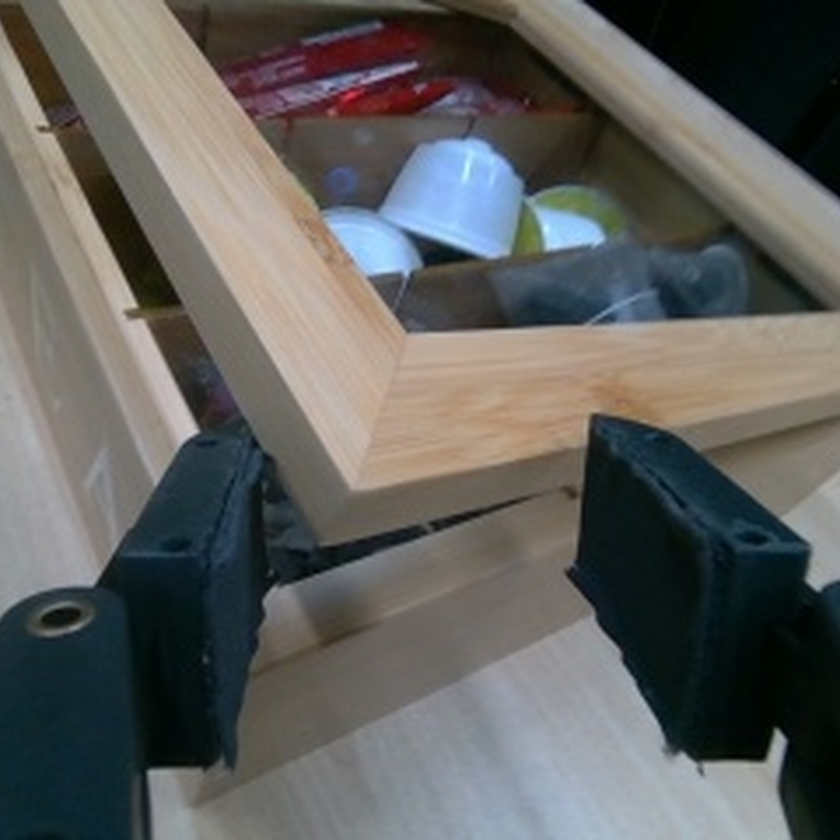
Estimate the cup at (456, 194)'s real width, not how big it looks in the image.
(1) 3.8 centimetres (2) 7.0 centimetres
(1) 3.8 centimetres
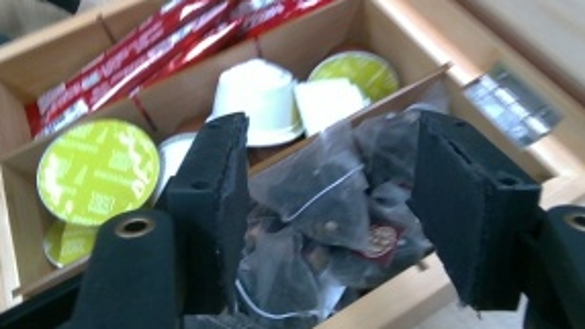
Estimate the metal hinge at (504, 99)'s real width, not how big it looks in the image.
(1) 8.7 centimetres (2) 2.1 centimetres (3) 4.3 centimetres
(2) 2.1 centimetres
